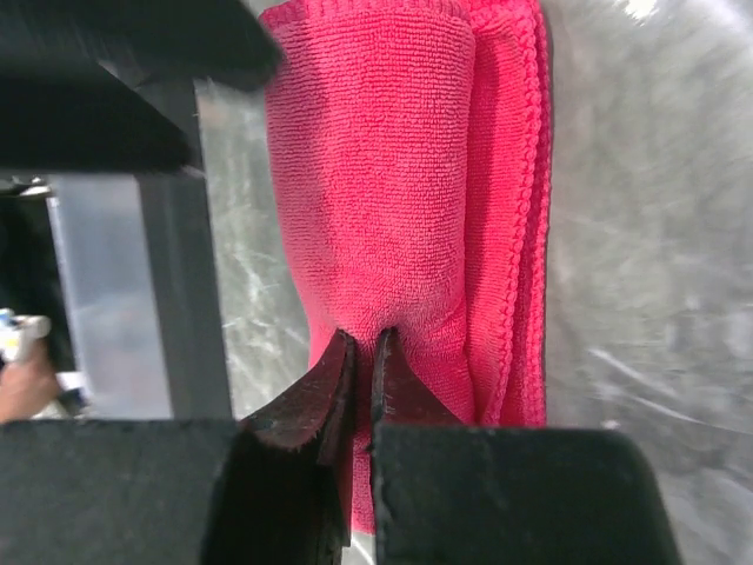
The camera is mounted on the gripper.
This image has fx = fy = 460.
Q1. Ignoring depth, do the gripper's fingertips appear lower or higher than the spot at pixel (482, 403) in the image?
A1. higher

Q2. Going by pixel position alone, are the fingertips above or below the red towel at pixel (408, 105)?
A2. below

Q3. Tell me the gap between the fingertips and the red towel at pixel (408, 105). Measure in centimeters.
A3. approximately 7.1 centimeters

